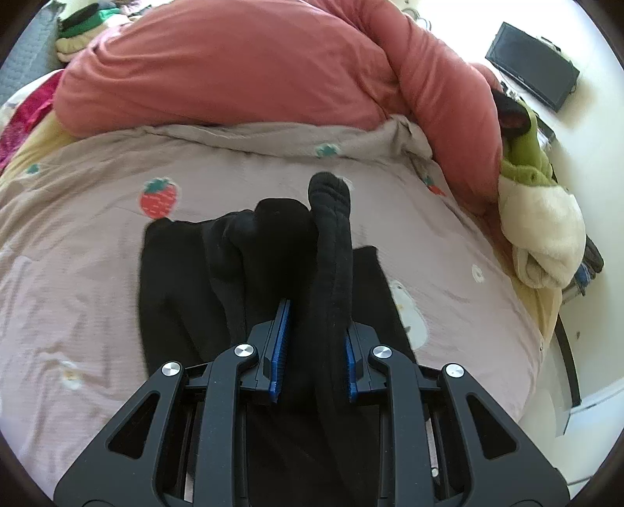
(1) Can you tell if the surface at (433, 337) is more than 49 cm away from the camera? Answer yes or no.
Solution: no
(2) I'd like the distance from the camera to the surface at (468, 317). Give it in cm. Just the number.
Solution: 28.7
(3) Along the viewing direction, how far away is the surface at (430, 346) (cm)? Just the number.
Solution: 24.6
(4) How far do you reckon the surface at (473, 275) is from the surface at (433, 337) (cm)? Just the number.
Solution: 16.3
